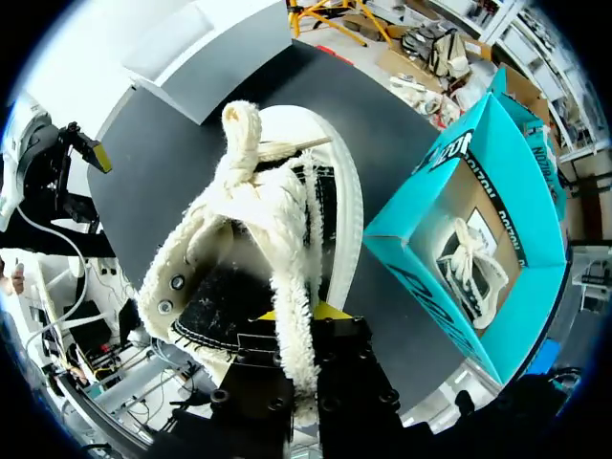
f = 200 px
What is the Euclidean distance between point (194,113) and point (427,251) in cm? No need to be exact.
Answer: 45
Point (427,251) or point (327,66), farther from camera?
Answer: point (327,66)
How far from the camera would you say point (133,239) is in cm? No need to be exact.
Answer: 33
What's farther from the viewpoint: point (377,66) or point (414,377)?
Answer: point (377,66)
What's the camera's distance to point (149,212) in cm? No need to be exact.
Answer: 33
